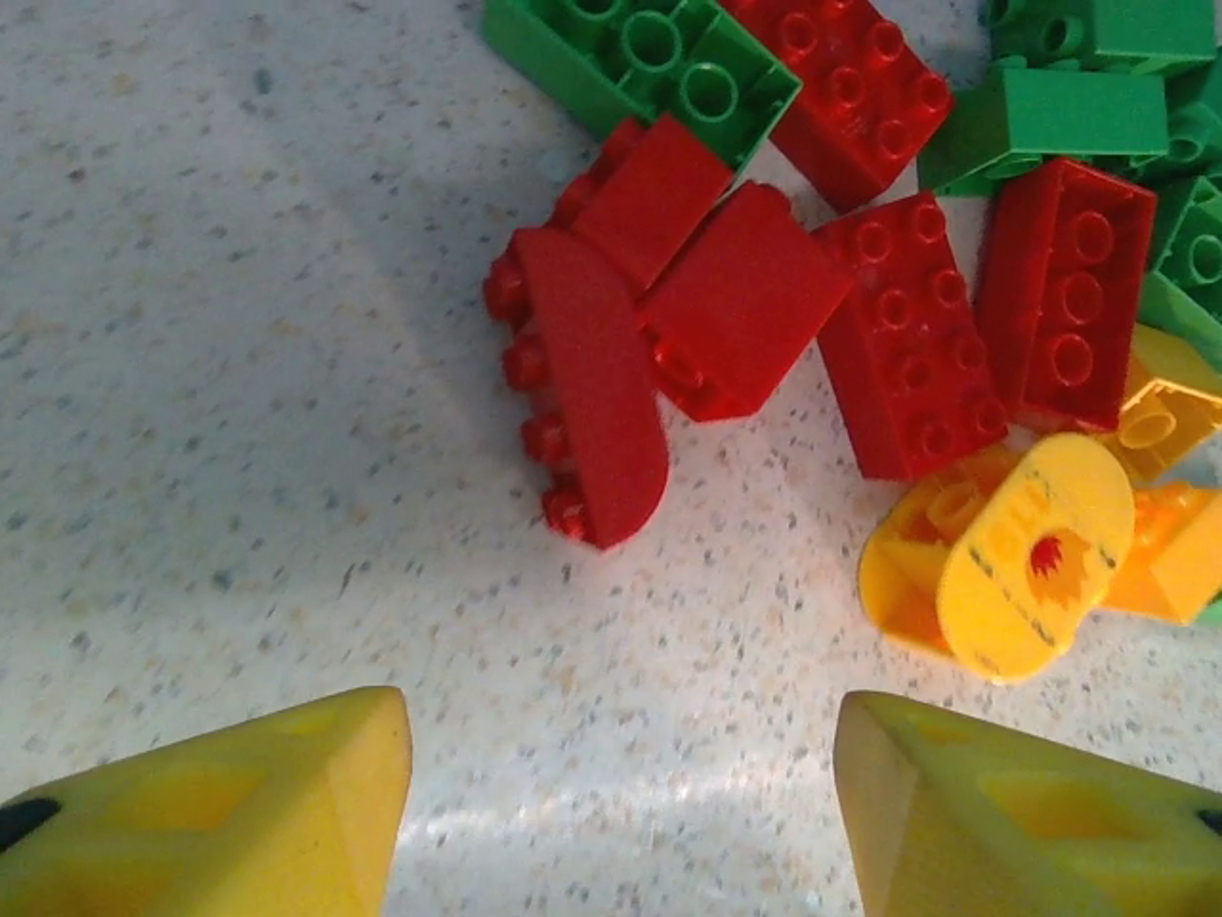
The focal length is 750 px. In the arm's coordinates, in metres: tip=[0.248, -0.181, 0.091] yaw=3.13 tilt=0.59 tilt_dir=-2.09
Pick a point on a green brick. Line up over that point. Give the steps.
Green brick: at (613, 58)
Spot straight below the gripper: (516, 619)
Offset right in the image ≈ 0.017 m
Offset up in the image ≈ 0.122 m
Image right, in the arm's axes = (cos(yaw), sin(yaw)) = (cos(3.13), sin(3.13)) = (-1.000, 0.012)
Image up, in the arm's axes = (-sin(yaw), cos(yaw)) = (-0.012, -1.000)
Move = offset right × image right + offset up × image up = 0.017 × (-1.000, 0.012) + 0.122 × (-0.012, -1.000) = (-0.018, -0.122) m
New position = tip + move = (0.248, -0.181) + (-0.018, -0.122) = (0.230, -0.303) m
Distance to move = √((-0.018)² + (-0.122)²) = 0.123 m
Lined up to begin with (within 0.02 m)? 0.123 ≥ 0.02, so no
